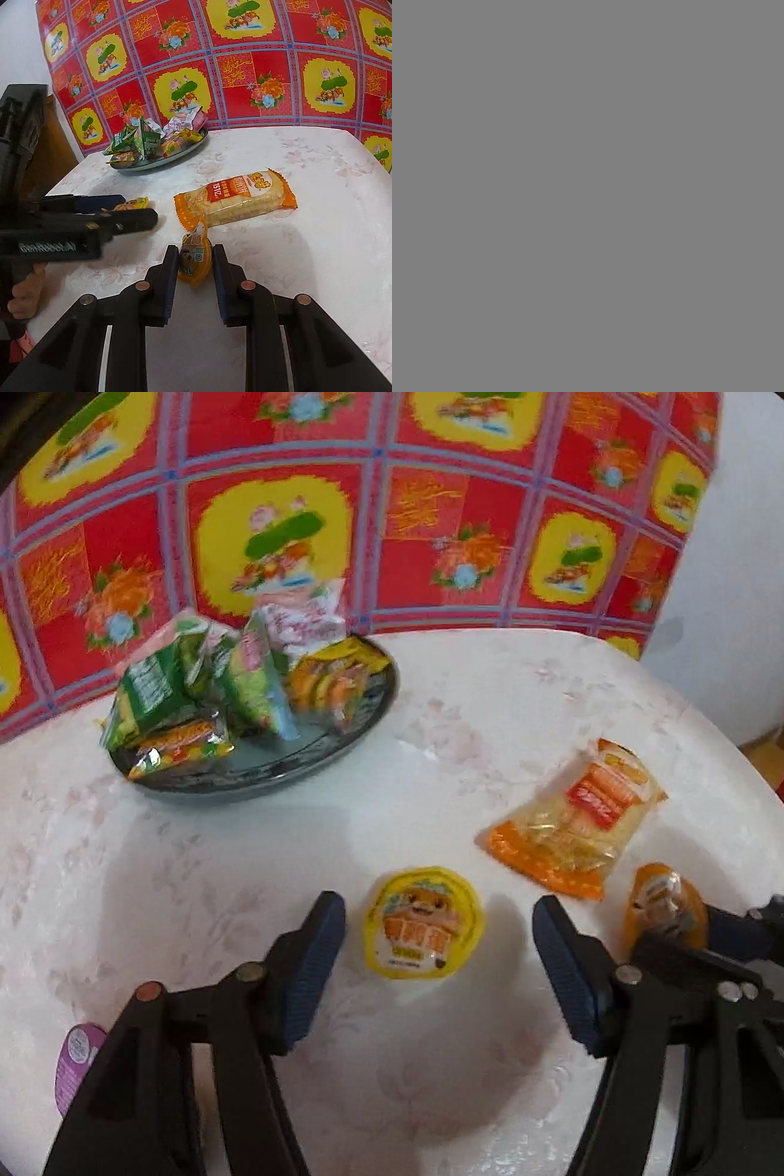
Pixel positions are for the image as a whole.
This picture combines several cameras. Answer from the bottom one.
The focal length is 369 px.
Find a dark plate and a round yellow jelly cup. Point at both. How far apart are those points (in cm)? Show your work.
Dark plate: pixel (310, 752), depth ≈ 15.3 cm
Round yellow jelly cup: pixel (422, 924), depth ≈ 10.8 cm
Offset across the image ≈ 7.8 cm
Depth offset = 15.3 − 10.8 = 4.5 cm
Total distance = √(offset across the image² + depth offset²) = √(7.8² + 4.5²) = 9.0 cm
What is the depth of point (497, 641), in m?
0.290
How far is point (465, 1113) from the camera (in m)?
0.083
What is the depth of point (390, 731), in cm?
19.3
